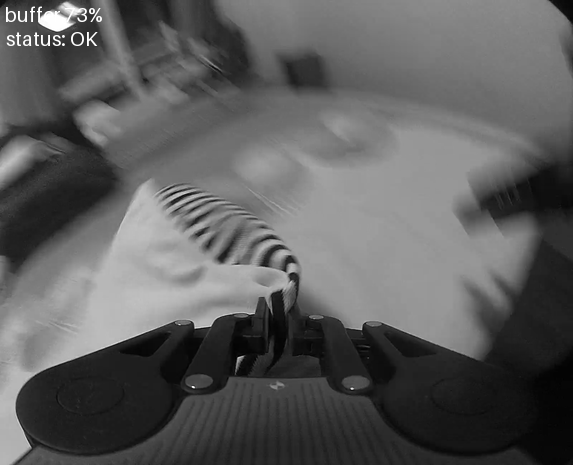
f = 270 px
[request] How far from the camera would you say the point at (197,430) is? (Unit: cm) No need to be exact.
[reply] 4 cm
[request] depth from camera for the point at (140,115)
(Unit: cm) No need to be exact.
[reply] 118 cm
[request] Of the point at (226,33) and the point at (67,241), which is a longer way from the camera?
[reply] the point at (226,33)
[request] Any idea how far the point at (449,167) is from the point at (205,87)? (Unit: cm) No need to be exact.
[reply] 137 cm
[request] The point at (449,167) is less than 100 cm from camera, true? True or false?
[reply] true
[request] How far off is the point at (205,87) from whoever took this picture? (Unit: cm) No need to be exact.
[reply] 132 cm
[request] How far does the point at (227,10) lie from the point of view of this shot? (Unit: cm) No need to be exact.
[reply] 120 cm
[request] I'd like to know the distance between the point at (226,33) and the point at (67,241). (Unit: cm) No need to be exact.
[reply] 132 cm
